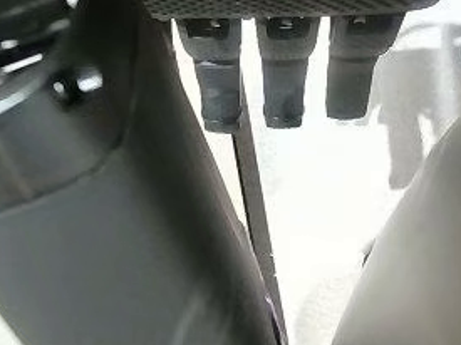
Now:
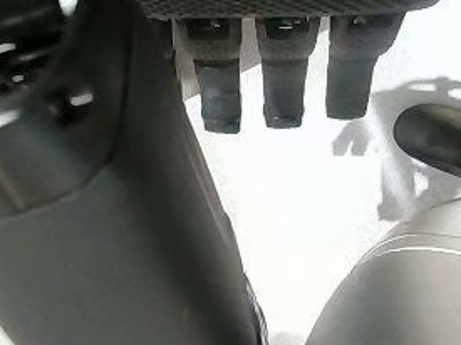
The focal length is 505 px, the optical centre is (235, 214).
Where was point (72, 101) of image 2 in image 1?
on the gripper
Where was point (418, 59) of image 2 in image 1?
out of view
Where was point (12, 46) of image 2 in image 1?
on the gripper
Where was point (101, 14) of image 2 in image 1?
on the gripper
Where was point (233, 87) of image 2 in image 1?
on the gripper
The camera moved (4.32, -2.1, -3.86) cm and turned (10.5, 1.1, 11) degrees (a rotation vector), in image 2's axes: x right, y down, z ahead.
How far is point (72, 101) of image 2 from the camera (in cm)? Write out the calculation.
In image 1: it moves with the camera, so can't triangulate
Depth by eye ~ 4.9 cm
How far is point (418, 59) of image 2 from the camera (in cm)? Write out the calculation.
In image 1: out of view, so can't triangulate
Depth by eye ~ 62.4 cm
